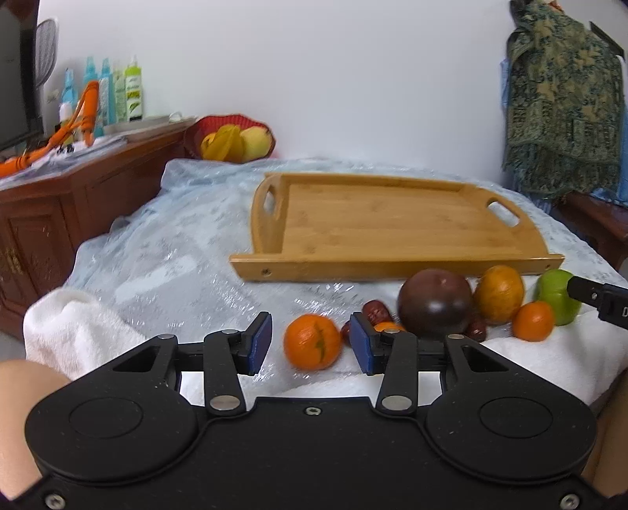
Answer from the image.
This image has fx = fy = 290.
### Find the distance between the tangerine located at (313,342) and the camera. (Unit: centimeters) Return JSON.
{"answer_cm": 18.1}

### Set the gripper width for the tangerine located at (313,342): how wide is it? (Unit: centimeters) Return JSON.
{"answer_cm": 3.9}

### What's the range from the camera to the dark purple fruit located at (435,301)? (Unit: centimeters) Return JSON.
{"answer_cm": 20.2}

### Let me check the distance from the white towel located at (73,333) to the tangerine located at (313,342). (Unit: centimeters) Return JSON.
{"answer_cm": 16.9}

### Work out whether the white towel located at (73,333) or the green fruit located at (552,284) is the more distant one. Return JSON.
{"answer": "green fruit"}

